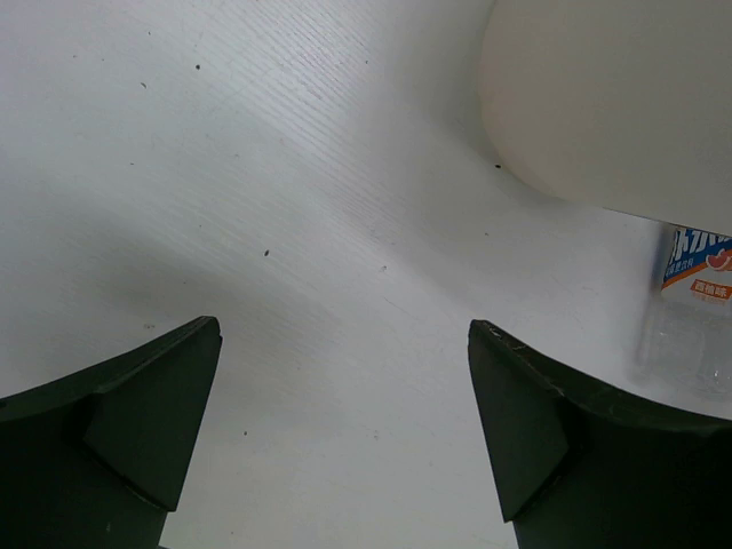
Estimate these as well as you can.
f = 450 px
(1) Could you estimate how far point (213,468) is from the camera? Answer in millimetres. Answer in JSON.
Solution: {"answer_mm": 292}
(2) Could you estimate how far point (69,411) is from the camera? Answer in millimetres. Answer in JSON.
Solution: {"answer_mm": 75}
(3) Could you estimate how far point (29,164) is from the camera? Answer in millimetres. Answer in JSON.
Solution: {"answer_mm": 221}
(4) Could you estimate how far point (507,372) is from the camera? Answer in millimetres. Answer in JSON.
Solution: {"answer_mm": 109}
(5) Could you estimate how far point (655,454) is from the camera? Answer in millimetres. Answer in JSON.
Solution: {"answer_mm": 55}
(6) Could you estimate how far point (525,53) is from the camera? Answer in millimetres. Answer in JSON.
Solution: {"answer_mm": 224}
